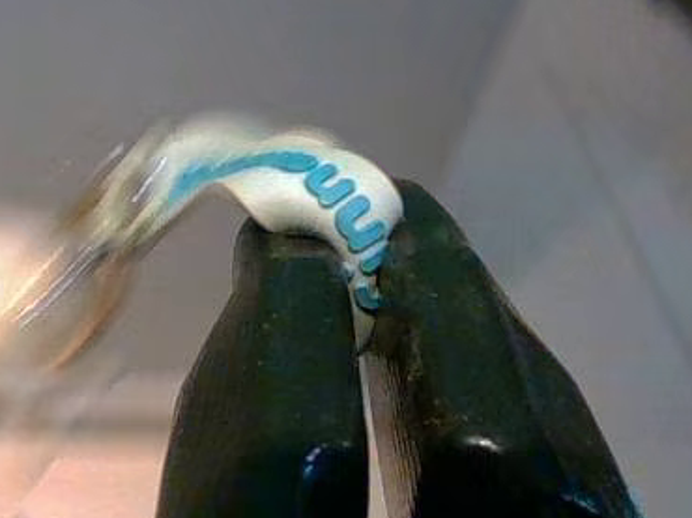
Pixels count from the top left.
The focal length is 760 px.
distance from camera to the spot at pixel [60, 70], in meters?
0.396 meters.

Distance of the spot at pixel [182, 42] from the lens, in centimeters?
39.0 centimeters.

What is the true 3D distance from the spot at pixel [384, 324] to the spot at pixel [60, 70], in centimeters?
37.5 centimeters.

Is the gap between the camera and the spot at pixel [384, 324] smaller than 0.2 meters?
Yes.

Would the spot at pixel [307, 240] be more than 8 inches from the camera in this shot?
No.

